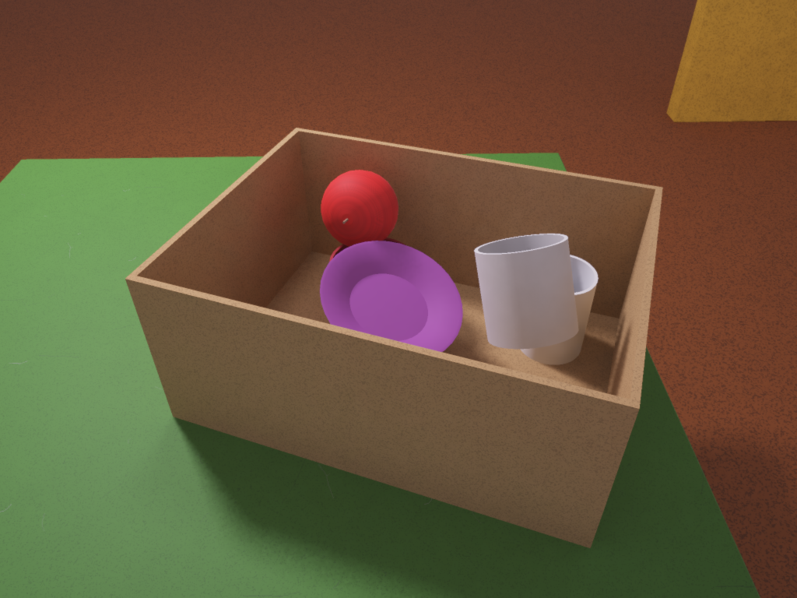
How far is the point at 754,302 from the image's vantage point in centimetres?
172.5

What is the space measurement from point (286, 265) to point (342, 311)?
0.197 meters

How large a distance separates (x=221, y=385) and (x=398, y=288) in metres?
0.197

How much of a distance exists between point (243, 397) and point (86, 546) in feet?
0.555

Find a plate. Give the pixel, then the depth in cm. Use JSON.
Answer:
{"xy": [392, 294], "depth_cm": 64.2}

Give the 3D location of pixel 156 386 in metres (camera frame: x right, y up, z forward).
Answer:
(-0.247, -0.090, 0.660)

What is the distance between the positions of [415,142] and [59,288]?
1.849m

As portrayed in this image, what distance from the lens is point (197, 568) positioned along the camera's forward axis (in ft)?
1.672

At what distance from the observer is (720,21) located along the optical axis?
2.347 m

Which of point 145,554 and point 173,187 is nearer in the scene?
point 145,554

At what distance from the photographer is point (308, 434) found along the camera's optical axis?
56.5 centimetres

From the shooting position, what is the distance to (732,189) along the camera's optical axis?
2184 millimetres

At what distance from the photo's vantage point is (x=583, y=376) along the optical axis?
2.178 ft

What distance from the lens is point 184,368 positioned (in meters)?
0.570

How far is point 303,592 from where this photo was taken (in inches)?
19.45

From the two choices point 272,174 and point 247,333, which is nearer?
point 247,333

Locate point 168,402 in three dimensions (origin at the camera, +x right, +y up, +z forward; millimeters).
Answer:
(-219, -98, 615)
